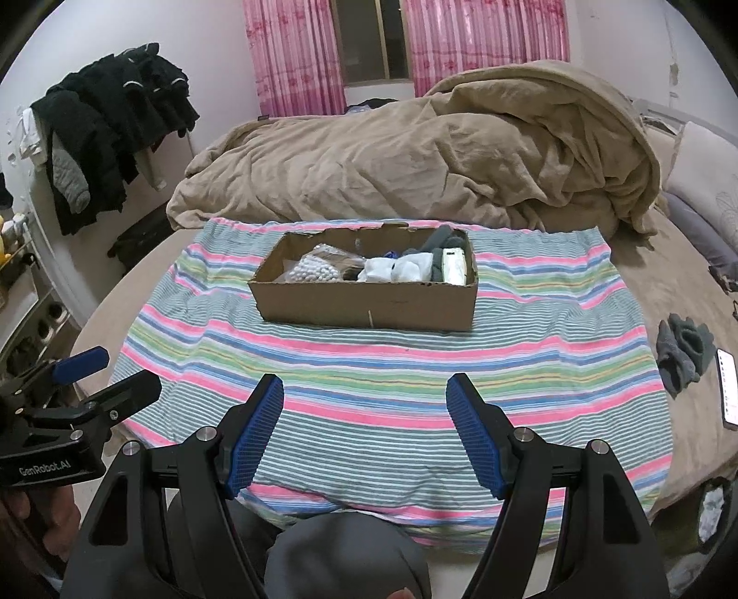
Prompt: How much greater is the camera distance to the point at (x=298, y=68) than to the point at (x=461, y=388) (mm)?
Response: The distance from the camera to the point at (x=298, y=68) minus the distance to the point at (x=461, y=388) comes out to 1893 mm.

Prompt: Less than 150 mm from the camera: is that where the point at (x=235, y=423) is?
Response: yes

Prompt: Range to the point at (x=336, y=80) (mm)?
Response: The point at (x=336, y=80) lies at roughly 2056 mm from the camera.

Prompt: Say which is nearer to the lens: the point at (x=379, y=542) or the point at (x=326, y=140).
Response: Between the point at (x=379, y=542) and the point at (x=326, y=140), the lens is nearest to the point at (x=379, y=542).

